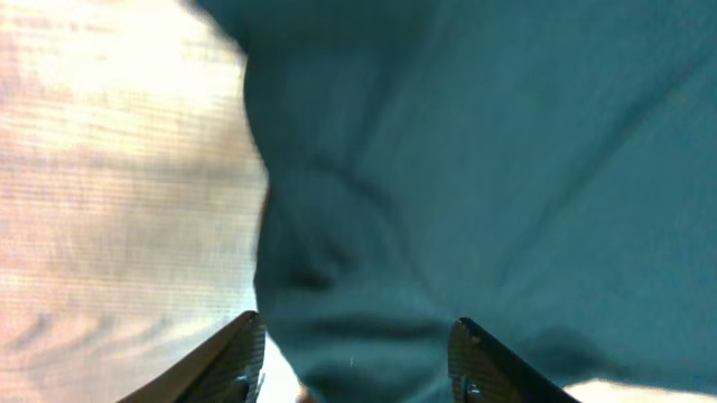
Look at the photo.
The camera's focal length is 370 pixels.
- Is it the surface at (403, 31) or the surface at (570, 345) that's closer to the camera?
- the surface at (403, 31)
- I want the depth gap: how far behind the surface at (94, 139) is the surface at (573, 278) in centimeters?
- 5.4 cm
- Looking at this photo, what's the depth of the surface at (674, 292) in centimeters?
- 23.4 cm
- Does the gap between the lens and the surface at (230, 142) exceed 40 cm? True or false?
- false
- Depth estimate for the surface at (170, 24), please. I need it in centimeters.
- 15.6 cm
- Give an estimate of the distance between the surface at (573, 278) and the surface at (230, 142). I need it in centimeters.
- 21.2 cm
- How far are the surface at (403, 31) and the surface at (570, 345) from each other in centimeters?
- 22.2 cm
